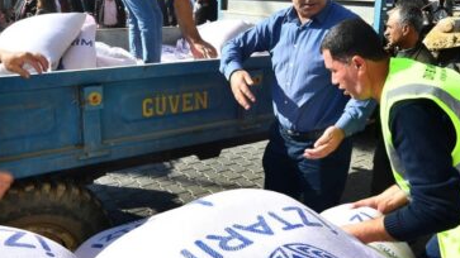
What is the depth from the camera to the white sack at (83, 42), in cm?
297.1
